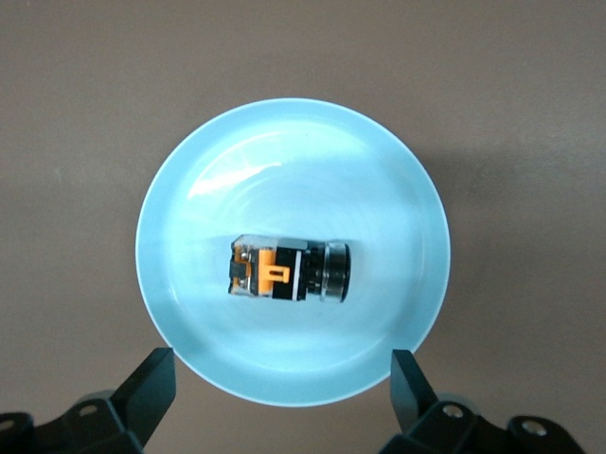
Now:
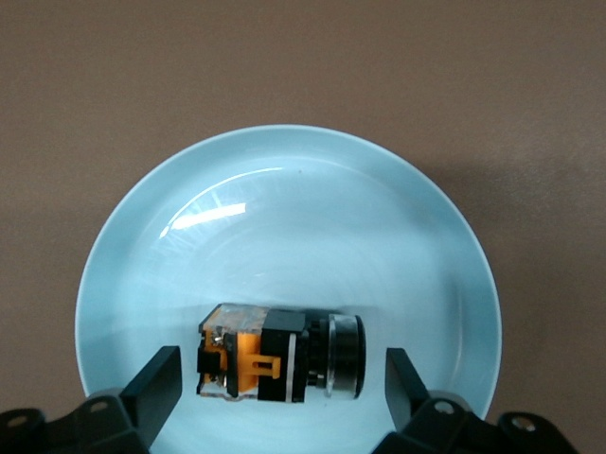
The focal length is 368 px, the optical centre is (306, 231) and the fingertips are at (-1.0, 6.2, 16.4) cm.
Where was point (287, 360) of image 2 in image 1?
[294, 269]
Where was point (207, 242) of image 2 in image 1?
[234, 187]
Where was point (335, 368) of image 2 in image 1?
[328, 279]
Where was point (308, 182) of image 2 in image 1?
[313, 143]
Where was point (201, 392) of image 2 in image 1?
[231, 292]
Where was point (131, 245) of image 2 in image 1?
[175, 188]
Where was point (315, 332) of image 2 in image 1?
[315, 253]
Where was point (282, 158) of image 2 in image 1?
[293, 123]
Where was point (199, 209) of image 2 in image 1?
[228, 161]
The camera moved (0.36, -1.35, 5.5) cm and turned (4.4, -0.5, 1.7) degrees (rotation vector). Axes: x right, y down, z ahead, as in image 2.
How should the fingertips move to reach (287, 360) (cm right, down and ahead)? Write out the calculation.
Same point in image 1: (294, 269)
Lens distortion: small
Without the rotation = (294, 269) rotated by (-4.4, 0.5, -1.7) degrees = (299, 298)
Shift in y = 298 - 360 = -62 px
Pixels from centre = 298 - 231 = 67 px
Depth = (focal length · move down - pixels from centre · move ahead) / shift = (368 · (-1.35) - 67 · 5.5) / (-62) = (-496.8 - 368.5) / (-62) = -865.3 / (-62) = 14.0 cm
Right of the camera = (x - centre x) · depth / focal length = (287 - 306) · 14.0 / 368 = -0.7 cm
Down from the camera = (y - centre y) · depth / focal length = (360 - 231) · 14.0 / 368 = 4.9 cm
From the fingertips = (right, down, depth) - fingertips = (-0.7, 4.9, 14.0) - (-1.0, 6.2, 16.4) = (0.3, -1.3, -2.4) cm
Between the fingers? maybe
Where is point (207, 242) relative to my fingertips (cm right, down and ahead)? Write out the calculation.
Same point in image 1: (234, 187)
Lens distortion: small
Without the rotation = (234, 187) rotated by (-4.4, 0.5, -1.7) degrees = (237, 218)
Shift in x = 237 - 207 = 30 px
Pixels from centre = 237 - 306 = -69 px
Depth = (focal length · move right - pixels from centre · move ahead) / shift = (368 · 0.36 - (-69) · 5.5) / 30 = (132.48 - (-379.5)) / 30 = 511.98 / 30 = 17.1 cm
Right of the camera = (x - centre x) · depth / focal length = (207 - 306) · 17.1 / 368 = -4.6 cm
Down from the camera = (y - centre y) · depth / focal length = (242 - 231) · 17.1 / 368 = 0.5 cm
From the fingertips = (right, down, depth) - fingertips = (-4.6, 0.5, 17.1) - (-1.0, 6.2, 16.4) = (-3.6, -5.7, 0.7) cm
Between the fingers? no
